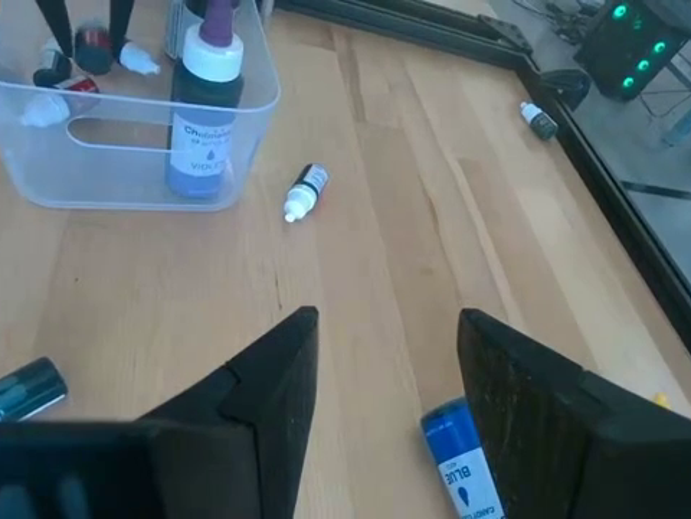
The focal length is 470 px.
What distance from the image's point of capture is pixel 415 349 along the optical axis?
0.272m

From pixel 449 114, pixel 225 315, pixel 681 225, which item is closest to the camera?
pixel 225 315

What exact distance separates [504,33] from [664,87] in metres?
3.393

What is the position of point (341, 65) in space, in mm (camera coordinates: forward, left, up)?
(444, 3, 185)

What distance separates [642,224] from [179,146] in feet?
1.295

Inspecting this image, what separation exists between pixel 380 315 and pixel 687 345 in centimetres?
25.7

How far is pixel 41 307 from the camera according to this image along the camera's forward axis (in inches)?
8.56

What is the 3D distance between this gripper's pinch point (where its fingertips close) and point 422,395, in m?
0.159

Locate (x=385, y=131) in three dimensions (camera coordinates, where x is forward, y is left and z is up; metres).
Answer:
(0.398, -0.034, 0.109)

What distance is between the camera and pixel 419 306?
0.961ft

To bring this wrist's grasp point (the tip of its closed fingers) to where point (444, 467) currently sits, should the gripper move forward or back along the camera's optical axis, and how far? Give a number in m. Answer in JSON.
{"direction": "forward", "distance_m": 0.107}

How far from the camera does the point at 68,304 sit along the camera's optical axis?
0.222m

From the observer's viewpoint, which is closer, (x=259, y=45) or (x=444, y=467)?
(x=444, y=467)

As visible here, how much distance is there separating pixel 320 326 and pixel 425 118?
0.256m

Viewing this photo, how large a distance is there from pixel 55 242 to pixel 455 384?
0.230 metres

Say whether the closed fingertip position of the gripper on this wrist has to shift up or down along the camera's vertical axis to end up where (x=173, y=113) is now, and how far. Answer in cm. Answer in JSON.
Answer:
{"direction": "up", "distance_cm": 8.8}

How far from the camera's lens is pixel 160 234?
263 mm

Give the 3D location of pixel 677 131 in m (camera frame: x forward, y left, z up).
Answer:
(2.922, -2.112, 0.811)

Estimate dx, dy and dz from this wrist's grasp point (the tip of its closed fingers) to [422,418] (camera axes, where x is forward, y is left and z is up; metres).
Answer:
(0.126, -0.028, -0.062)

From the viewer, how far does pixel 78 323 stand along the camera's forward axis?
0.716ft

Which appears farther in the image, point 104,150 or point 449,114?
point 449,114

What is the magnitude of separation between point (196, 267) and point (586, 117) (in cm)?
302.9

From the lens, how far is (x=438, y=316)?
29.3 centimetres

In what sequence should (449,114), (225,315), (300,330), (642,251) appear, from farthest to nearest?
(449,114), (642,251), (225,315), (300,330)

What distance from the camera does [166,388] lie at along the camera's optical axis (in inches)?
8.42

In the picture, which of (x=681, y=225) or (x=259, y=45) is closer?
(x=259, y=45)

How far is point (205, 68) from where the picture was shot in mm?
221
